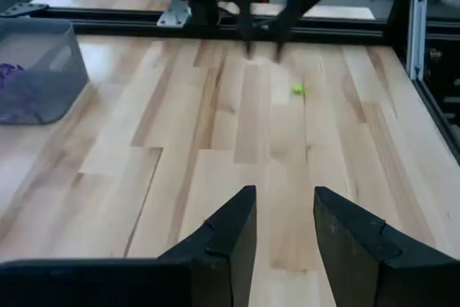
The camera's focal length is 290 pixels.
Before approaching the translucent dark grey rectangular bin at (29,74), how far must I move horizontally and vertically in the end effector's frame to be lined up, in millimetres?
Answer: 275 millimetres left, then 22 millimetres up
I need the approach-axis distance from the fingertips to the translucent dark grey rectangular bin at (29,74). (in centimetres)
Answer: 23.9 centimetres
